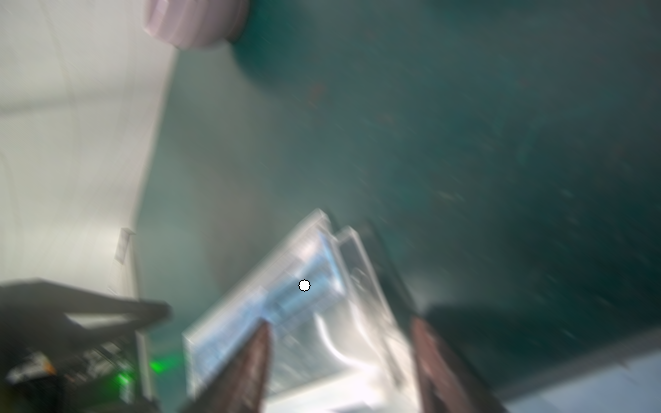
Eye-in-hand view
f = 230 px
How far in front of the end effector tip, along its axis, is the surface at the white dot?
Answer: 1.8 inches
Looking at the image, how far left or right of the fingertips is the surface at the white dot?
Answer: left by 0.9 inches
